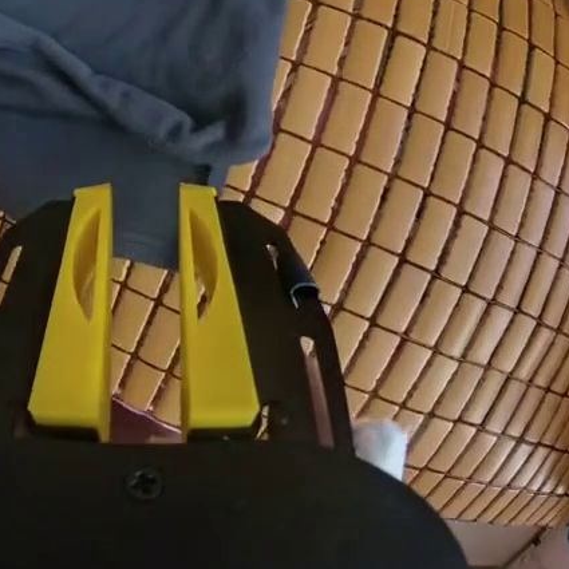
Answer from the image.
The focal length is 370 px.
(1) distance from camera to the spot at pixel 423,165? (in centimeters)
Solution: roughly 23.3 cm
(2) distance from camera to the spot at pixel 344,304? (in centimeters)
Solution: roughly 25.0 cm
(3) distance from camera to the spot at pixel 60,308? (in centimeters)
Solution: roughly 6.9 cm
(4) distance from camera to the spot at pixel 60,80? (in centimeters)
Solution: roughly 19.1 cm
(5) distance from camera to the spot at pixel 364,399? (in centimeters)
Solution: roughly 26.8 cm
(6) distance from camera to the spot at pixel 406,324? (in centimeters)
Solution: roughly 25.7 cm
